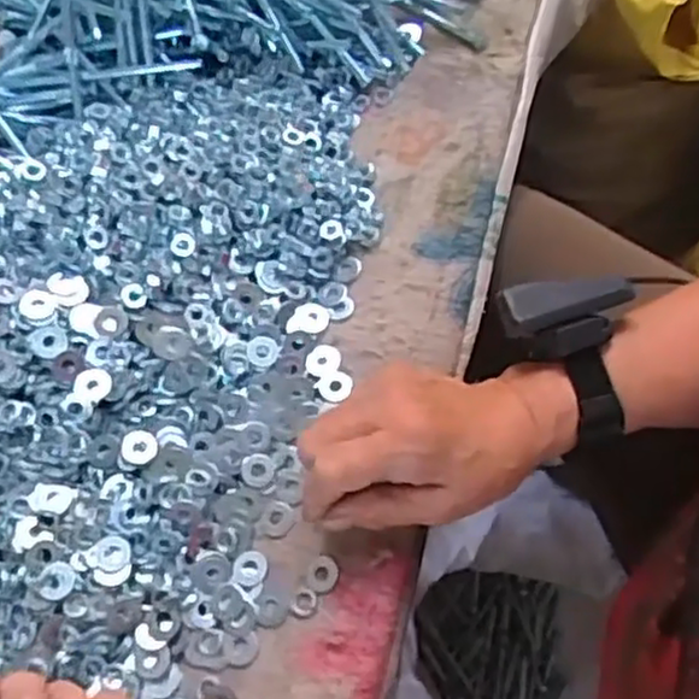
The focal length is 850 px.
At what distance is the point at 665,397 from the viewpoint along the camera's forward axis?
0.452 meters

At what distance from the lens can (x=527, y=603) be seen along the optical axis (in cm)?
89.0

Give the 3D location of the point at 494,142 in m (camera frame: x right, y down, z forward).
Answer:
(0.094, -0.134, 0.535)

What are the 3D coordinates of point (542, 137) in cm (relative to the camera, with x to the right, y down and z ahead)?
(19.8, -21.7, 84.1)

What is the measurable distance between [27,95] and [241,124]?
0.150 metres

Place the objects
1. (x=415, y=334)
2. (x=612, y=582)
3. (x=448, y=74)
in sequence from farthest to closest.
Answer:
1. (x=612, y=582)
2. (x=448, y=74)
3. (x=415, y=334)

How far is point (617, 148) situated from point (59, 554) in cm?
67.3

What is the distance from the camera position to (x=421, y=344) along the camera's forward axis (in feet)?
1.626

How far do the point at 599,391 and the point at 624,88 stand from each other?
46.3cm

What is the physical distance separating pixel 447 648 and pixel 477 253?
0.527 metres

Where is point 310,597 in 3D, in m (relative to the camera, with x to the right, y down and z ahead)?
(-0.020, 0.131, 0.464)

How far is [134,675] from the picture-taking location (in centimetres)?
46.5

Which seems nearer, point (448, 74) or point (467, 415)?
point (467, 415)

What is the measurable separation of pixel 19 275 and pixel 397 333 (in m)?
0.222

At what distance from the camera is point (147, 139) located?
527 mm

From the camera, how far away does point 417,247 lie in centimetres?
52.4

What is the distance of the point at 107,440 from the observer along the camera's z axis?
498 millimetres

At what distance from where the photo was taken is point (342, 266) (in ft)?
1.748

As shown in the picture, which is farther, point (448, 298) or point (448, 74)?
point (448, 74)

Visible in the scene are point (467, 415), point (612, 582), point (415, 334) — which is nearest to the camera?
point (467, 415)

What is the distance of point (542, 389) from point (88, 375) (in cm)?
25.6

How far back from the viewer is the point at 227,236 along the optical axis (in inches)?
20.40

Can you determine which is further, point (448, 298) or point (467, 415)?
point (448, 298)
